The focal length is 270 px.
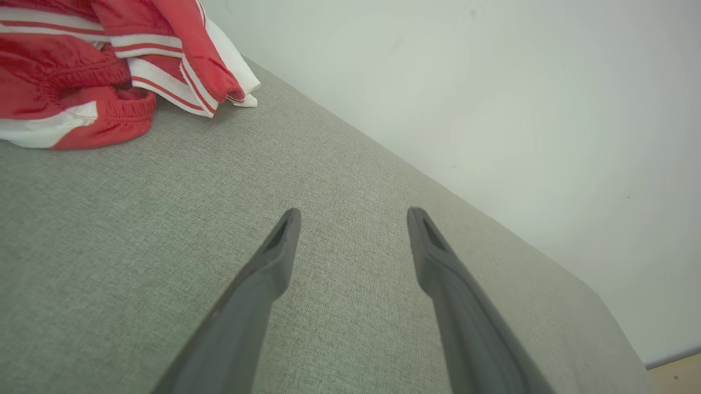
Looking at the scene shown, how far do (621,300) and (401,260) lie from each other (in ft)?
3.308

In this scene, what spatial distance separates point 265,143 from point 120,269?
0.560ft

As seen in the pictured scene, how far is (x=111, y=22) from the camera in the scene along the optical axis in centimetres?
17.8

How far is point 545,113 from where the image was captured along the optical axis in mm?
553

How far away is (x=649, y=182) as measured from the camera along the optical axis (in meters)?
0.605

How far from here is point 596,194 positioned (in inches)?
25.09

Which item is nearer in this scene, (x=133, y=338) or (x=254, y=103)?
(x=133, y=338)

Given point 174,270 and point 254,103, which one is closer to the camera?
point 174,270

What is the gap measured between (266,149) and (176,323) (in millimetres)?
176

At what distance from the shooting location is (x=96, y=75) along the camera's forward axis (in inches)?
7.35

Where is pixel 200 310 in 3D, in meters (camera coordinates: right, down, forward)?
(-0.090, 0.059, 0.154)

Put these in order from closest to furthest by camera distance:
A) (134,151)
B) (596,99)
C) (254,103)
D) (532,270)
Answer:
(134,151) < (254,103) < (532,270) < (596,99)

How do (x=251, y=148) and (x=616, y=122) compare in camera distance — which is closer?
(x=251, y=148)

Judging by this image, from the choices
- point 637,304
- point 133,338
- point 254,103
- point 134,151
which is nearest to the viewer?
point 133,338

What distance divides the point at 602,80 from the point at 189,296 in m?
0.755

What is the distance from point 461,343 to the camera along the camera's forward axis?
0.206 feet

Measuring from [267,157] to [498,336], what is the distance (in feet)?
0.810

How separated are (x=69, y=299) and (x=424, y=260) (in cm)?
17.6

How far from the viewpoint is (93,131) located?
174 millimetres

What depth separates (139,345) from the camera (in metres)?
0.132

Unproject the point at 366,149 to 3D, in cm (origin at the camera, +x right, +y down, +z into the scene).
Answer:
(1.9, -8.9, 39.4)

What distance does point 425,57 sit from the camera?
52.3 centimetres

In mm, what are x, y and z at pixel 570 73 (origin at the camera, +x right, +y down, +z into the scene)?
(429, -270, 507)
